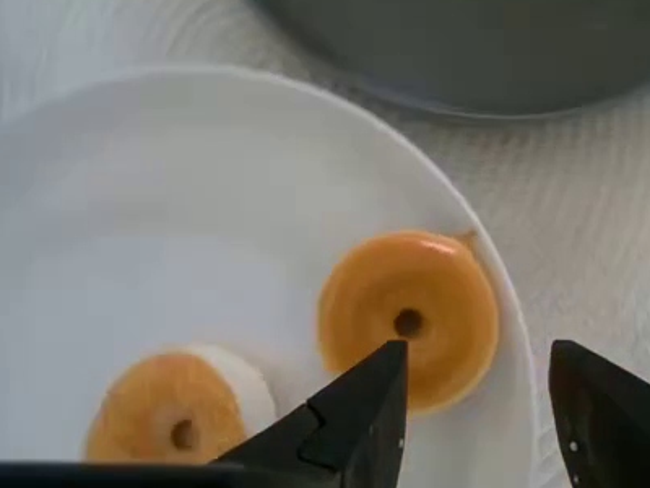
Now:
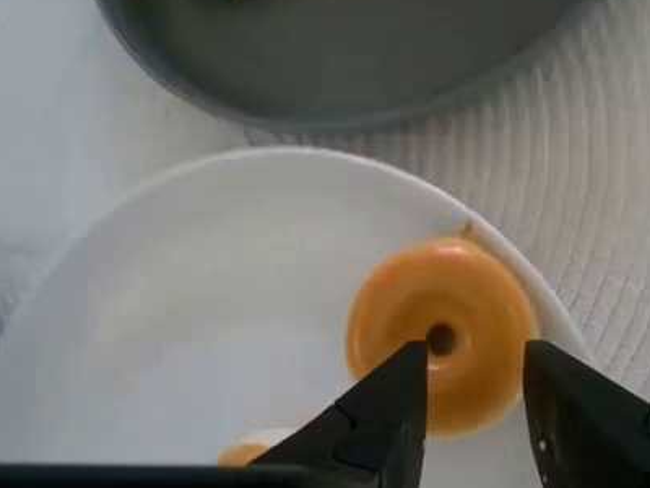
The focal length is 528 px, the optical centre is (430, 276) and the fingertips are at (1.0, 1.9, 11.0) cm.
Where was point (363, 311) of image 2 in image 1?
[342, 277]
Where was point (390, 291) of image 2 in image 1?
[374, 266]
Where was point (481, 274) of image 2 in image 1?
[468, 279]
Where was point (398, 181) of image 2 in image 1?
[416, 165]
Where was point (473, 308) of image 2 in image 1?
[451, 305]
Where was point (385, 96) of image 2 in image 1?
[433, 89]
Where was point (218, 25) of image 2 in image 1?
out of view
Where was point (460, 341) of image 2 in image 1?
[428, 329]
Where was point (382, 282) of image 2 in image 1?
[369, 255]
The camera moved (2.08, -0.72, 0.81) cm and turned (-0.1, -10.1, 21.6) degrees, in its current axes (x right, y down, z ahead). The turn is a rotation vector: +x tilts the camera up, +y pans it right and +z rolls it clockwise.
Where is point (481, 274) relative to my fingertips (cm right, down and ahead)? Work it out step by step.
Same point in image 1: (468, 279)
Lens distortion: small
Corrected for the turn = (468, 279) rotated by (0.1, 10.1, -21.6) degrees = (560, 246)
Disparity in x = 560 - 481 = 79 px
Pixels from centre = 560 - 430 = 130 px
Depth = (focal length × move right - pixels from centre × move ahead) / disparity = (528 × 2.08 - 130 × 0.81) / 79 = (1098.24 - 105.3) / 79 = 992.94 / 79 = 12.6 cm
Right of the camera = (x - centre x) × depth / focal length = (481 - 430) × 12.6 / 528 = 1.2 cm
Down from the camera = (y - centre y) × depth / focal length = (274 - 276) × 12.6 / 528 = 0.0 cm
Offset = (right, down, depth) - fingertips = (1.2, 0.0, 12.6) - (1.0, 1.9, 11.0) = (0.2, -1.9, 1.6) cm
Between the fingers? no
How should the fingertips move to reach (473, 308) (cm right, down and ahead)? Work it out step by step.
Same point in image 1: (451, 305)
Lens distortion: small
Corrected for the turn = (451, 305) rotated by (0.1, 10.1, -21.6) degrees = (553, 277)
Disparity in x = 553 - 473 = 80 px
Pixels from centre = 553 - 430 = 123 px
Depth = (focal length × move right - pixels from centre × move ahead) / disparity = (528 × 2.08 - 123 × 0.81) / 80 = (1098.24 - 99.63) / 80 = 998.61 / 80 = 12.5 cm
Right of the camera = (x - centre x) × depth / focal length = (473 - 430) × 12.5 / 528 = 1.0 cm
Down from the camera = (y - centre y) × depth / focal length = (308 - 276) × 12.5 / 528 = 0.8 cm
Offset = (right, down, depth) - fingertips = (1.0, 0.8, 12.5) - (1.0, 1.9, 11.0) = (0.0, -1.1, 1.5) cm
Between the fingers? no
